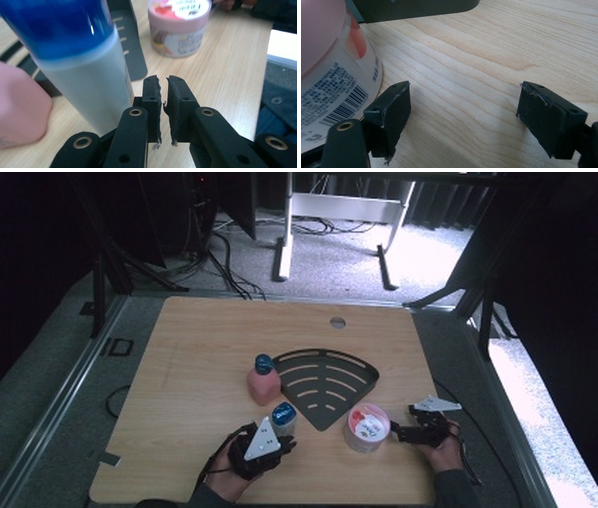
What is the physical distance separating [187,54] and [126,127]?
217 mm

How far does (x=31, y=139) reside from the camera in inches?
6.85

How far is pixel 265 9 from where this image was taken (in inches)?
11.91

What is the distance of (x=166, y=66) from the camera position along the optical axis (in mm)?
250

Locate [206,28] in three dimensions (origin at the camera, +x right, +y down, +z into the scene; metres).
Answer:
(0.118, -0.114, 0.309)

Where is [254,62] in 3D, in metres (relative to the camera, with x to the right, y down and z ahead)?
(0.171, -0.036, 0.245)

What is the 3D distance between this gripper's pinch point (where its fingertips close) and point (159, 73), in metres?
0.130

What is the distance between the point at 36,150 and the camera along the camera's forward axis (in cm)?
17.8

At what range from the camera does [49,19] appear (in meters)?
0.063

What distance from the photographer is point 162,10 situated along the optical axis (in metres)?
0.223

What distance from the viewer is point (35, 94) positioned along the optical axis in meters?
0.179

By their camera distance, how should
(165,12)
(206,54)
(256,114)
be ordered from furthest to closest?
(206,54) → (165,12) → (256,114)

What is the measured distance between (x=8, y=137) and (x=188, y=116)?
0.186 metres

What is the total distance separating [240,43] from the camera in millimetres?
275

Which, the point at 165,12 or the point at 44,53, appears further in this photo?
the point at 165,12

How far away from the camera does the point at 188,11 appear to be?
0.709 feet

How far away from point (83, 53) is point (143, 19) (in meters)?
0.298

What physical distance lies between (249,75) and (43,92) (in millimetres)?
291

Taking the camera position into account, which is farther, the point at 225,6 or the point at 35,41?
the point at 225,6

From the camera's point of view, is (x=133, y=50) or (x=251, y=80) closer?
(x=251, y=80)

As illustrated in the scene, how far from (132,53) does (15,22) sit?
0.694 ft

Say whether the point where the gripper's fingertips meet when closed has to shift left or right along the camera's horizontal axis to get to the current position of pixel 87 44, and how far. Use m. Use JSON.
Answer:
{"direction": "left", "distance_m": 0.040}

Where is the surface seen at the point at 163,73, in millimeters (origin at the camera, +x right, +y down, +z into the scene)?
(24, -16, 240)

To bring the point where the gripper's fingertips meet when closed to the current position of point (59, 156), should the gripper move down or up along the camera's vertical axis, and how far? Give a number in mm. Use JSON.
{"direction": "down", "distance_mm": 17}

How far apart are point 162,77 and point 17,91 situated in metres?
0.177

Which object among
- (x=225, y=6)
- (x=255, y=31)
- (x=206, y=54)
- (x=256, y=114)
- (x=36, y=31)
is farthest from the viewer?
(x=225, y=6)

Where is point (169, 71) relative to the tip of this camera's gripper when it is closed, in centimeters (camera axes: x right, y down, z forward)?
(2.4, -2.7, 12.9)
